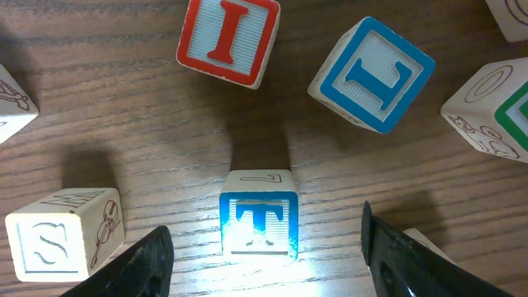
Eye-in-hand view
To shove the picture block at (x=484, y=110) toward the middle of the image, which side of it do you press on, right or left?
1: left
2: right

2: right

If a reach ended at the cube at (x=229, y=25) instead of the picture block at (x=484, y=110), which way must the arm go to fix it, right or left?
1: right
2: left

1: right

